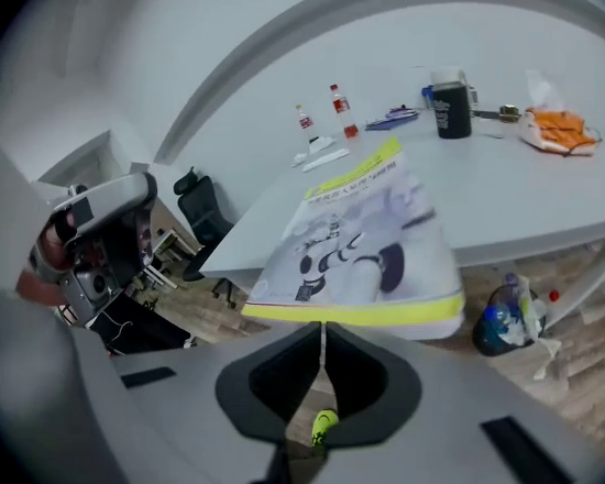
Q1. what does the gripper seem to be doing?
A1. it seems to be reaching for or handling the magazine at the edge of the table.

Q2. What's the range from the camera to the surface at (295, 186)? Use mm. Number only.
A2. 453

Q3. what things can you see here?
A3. there's a magazine with a robot on its cover, a white table, two bottles with red labels, a dark cup, an orange and white packet, a trash bag, an office chair and a robot arm or gripper on the left.

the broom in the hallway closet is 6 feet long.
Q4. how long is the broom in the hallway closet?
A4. the broom is 6 feet long.

Q5. From the viewpoint of this shot, is the surface at (184, 197) under 900mm away? Write 1 for yes and 0 for no.
A5. 0

Q6. How far away does the point located at (363, 233) sit from the point where this was shot? Use mm. Number only.
A6. 170

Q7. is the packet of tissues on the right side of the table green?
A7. no, the packet on the right side of the table is orange and white.

